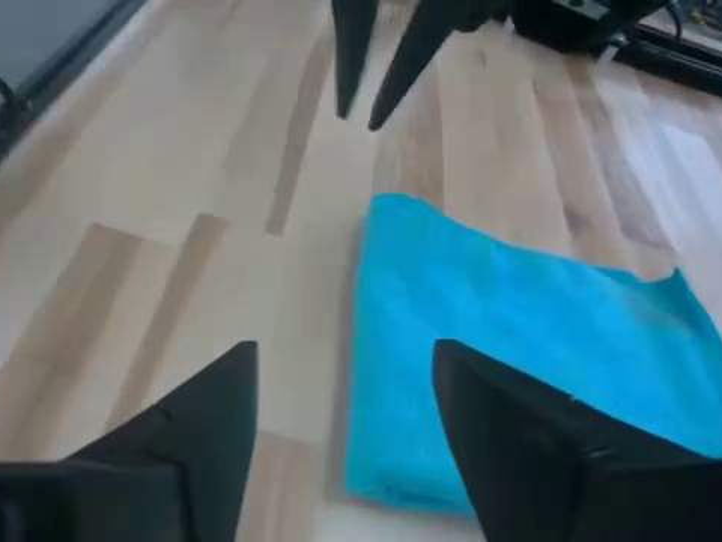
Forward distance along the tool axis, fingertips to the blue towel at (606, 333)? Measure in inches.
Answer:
5.2 in
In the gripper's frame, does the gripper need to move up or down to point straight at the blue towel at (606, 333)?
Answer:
down
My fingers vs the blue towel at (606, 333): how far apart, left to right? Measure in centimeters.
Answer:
15.2 cm to the right
